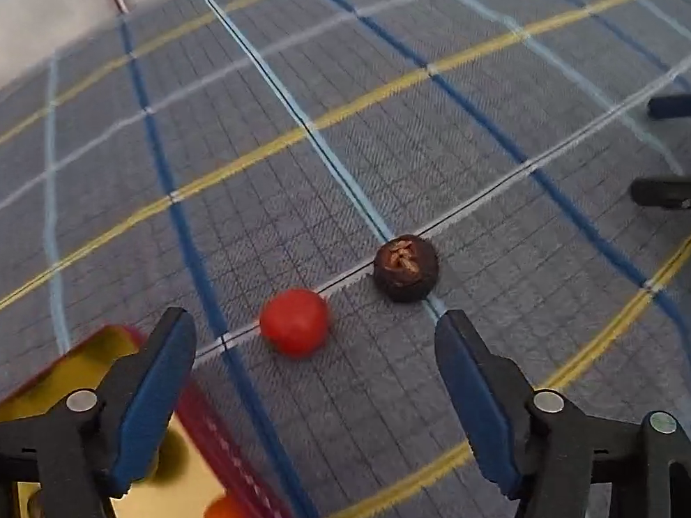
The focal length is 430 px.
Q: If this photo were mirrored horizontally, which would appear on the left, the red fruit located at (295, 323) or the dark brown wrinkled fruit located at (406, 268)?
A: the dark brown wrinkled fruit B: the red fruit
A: A
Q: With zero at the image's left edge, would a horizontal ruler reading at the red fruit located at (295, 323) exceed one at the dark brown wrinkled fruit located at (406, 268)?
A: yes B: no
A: B
